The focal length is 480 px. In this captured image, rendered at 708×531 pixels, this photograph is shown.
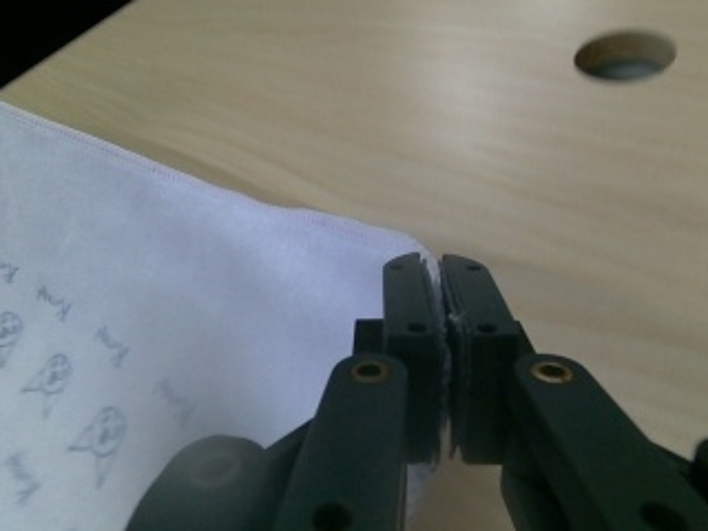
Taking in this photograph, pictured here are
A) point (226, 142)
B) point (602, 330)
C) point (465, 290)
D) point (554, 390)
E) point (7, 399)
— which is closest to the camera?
point (554, 390)

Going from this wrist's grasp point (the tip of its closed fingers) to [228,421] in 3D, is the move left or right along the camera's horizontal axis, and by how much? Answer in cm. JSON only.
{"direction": "left", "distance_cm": 5.9}

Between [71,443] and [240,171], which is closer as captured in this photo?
[71,443]

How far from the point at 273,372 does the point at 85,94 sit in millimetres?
383

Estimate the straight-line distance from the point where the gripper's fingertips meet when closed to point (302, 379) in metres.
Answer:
0.067

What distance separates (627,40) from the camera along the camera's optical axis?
9.70 inches

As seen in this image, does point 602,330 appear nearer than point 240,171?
Yes

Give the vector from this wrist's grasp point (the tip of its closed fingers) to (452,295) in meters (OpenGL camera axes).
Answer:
(0.002, 0.003, 0.018)

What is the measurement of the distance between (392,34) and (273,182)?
0.145m

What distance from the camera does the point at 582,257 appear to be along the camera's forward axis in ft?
0.589

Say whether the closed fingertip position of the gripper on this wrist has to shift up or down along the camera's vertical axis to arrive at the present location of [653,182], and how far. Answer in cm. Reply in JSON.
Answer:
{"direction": "up", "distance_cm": 4.3}

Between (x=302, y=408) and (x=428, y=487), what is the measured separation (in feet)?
0.156

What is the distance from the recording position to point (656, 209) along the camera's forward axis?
0.595 feet

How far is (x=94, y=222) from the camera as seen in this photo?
220mm

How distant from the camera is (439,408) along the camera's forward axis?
8.0 cm

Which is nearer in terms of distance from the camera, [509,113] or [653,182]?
[653,182]

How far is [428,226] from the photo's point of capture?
0.702 feet

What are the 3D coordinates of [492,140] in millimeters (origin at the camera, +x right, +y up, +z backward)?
(69, 62, -234)

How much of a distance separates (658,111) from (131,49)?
1.467 feet

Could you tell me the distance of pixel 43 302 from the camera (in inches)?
8.52

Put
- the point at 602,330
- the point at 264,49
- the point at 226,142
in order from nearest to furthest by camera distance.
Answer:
1. the point at 602,330
2. the point at 226,142
3. the point at 264,49

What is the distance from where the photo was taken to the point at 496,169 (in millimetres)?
221

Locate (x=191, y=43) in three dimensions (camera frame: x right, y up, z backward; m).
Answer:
(-0.140, 0.194, -0.427)

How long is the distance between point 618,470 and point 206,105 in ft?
1.165

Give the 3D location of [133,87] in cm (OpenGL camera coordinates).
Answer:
(-18.1, 14.7, -40.9)

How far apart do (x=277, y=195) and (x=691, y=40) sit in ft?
0.748

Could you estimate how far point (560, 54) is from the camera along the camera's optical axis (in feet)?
0.844
